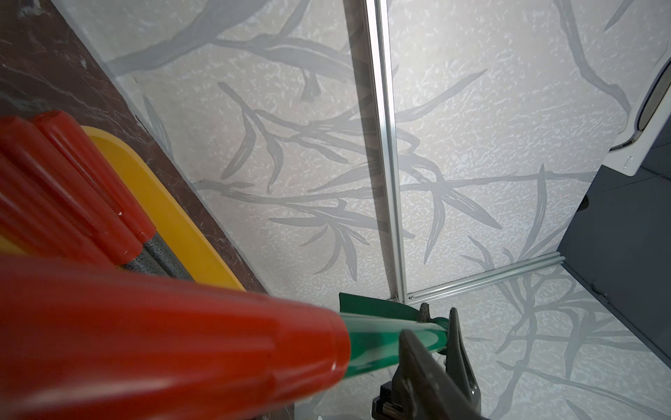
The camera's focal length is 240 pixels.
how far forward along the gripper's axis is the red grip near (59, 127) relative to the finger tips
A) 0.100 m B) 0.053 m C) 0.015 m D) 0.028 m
A
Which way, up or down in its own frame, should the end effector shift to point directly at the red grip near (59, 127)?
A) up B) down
A
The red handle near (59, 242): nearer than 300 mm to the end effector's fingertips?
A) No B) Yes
B
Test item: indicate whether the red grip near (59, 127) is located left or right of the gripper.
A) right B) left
B
